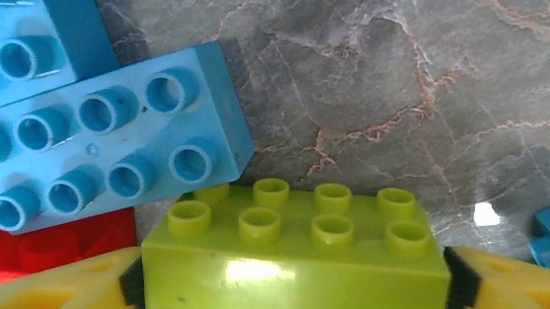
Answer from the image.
A scanner reads this picture one horizontal line at a time, beginning with the bottom line. Which of the light blue plastic brick at (152, 129) or the yellow-green brick at (332, 263) does it reach first?
=> The yellow-green brick.
If this photo were flipped top-to-bottom, would the yellow-green brick at (332, 263) be to the right or left of the light blue plastic brick at (152, 129)?
=> Right.
If you index the photo as a matrix with rows counted from the top, does the yellow-green brick at (332, 263) sit in an earlier row than the light blue plastic brick at (152, 129)?
=> No.
